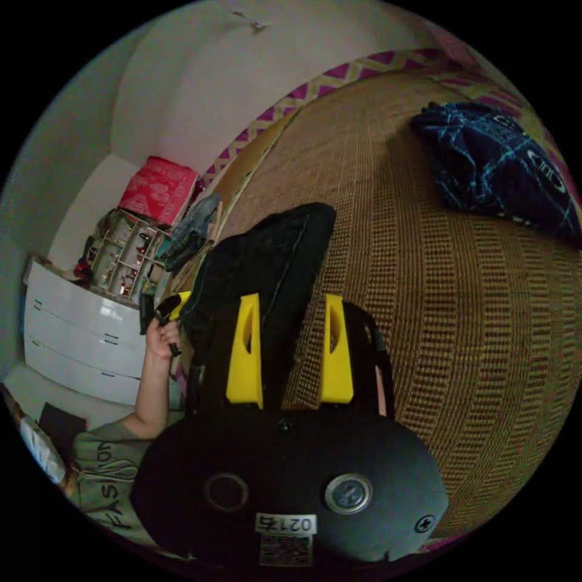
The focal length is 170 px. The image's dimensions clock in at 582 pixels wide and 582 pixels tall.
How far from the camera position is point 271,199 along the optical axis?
40.7 cm

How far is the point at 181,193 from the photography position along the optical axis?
201.6 cm

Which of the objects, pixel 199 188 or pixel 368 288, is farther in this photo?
pixel 199 188

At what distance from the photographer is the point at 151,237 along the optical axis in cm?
216.1

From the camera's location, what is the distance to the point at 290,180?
0.384 metres

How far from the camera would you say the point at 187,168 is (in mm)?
1939

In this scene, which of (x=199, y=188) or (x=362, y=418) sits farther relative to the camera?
(x=199, y=188)

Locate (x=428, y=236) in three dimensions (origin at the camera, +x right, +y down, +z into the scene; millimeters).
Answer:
(133, -59, 133)

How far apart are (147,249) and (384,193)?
126.85 inches

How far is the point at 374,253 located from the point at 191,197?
3017mm

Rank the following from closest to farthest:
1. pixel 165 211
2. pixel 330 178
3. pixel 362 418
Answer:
1. pixel 362 418
2. pixel 330 178
3. pixel 165 211

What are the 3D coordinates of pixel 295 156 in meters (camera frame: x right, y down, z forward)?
(0.006, -0.444, 0.441)

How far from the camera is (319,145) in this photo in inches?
14.72

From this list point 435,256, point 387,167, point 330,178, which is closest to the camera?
point 435,256

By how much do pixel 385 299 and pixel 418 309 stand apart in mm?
32

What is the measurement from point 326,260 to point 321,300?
0.051 m

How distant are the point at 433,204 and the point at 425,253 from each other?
0.066 meters

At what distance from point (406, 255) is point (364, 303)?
64 mm

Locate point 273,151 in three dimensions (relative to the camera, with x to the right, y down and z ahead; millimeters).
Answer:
(-92, -668, 630)

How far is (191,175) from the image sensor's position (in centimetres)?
201.1

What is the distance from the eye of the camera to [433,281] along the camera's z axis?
0.399 feet

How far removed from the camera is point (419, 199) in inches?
5.85

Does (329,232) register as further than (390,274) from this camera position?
Yes
